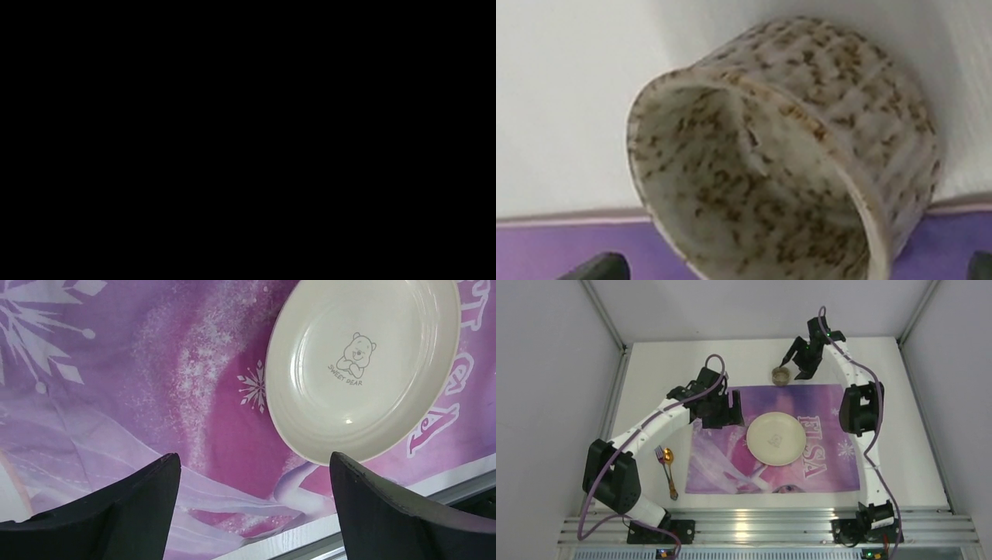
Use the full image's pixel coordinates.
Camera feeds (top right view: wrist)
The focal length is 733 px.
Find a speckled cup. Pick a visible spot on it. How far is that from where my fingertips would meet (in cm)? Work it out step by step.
Where the fingertips would meet: pixel (796, 259), depth ≈ 14.9 cm
Speckled cup: pixel (787, 172), depth ≈ 19.7 cm
Ahead = object depth - fingertip depth = 19.7 - 14.9 = 4.8 cm
Right of the fingertips ≈ -0.4 cm
Down from the fingertips ≈ -1.7 cm
Distance = √(ahead² + right² + down²) = √(4.8² + (-0.4)² + (-1.7)²) = 5.1 cm
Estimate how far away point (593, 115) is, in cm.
24.7
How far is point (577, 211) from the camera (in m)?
0.292
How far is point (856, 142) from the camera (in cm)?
14.7
